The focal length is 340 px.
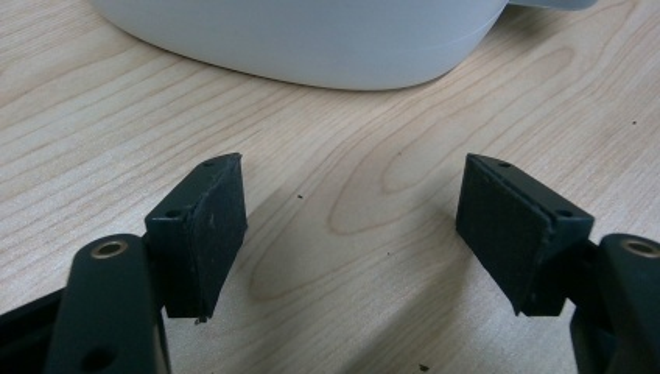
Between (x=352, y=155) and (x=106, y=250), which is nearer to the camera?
(x=106, y=250)

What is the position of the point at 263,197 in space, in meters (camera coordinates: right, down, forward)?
(-0.022, 0.003, 0.111)

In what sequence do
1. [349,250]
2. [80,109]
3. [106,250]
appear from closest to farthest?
[106,250], [349,250], [80,109]

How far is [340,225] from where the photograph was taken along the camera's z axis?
10.7 centimetres

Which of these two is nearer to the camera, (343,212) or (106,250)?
(106,250)

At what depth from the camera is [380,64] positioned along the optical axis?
0.113 metres

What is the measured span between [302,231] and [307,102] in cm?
5.1

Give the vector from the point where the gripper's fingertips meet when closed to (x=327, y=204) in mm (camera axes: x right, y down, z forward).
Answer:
(-11, 4, -2)

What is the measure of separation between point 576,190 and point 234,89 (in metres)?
0.127

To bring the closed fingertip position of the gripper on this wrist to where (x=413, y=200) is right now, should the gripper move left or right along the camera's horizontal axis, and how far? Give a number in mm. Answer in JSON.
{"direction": "right", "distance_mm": 17}

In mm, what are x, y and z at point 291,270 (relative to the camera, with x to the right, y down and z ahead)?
(-11, 25, 101)

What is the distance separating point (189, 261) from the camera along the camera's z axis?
0.067m

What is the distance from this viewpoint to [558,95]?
0.130 m

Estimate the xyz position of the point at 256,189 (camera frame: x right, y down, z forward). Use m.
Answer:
(-0.025, 0.001, 0.112)

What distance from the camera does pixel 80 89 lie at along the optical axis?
129mm

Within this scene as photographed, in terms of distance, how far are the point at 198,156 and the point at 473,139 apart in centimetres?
9.8

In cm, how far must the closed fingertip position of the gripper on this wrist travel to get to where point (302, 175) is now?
2.0

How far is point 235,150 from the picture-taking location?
0.118 m

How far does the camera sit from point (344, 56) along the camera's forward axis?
0.111m

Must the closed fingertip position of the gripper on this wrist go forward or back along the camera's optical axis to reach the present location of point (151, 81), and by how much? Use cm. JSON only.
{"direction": "forward", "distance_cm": 1.9}

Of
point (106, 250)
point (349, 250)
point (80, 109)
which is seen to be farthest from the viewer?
point (80, 109)

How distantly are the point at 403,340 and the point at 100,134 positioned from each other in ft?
0.402

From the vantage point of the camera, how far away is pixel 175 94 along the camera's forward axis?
12.9 cm

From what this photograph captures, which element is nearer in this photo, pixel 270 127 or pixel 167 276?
pixel 167 276

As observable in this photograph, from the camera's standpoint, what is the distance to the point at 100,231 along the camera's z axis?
10.5 cm

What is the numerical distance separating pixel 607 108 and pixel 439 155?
0.071 m

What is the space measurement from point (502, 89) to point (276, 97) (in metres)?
0.088
